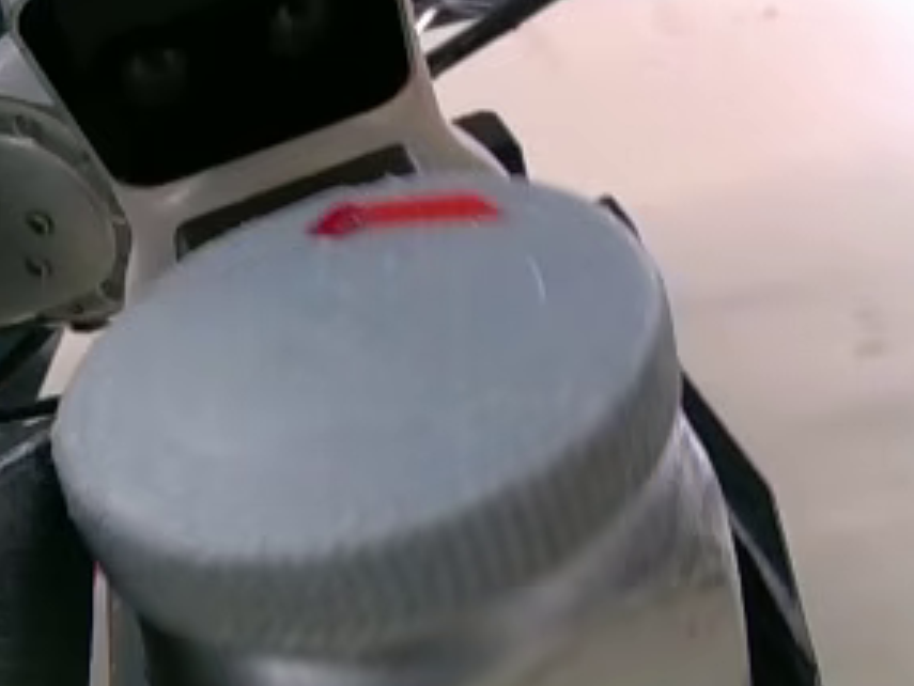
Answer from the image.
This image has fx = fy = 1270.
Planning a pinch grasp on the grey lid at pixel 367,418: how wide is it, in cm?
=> The width across the grey lid at pixel 367,418 works out to 4.5 cm.
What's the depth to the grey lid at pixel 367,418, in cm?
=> Along the camera's viewing axis, the grey lid at pixel 367,418 is 8.7 cm out.
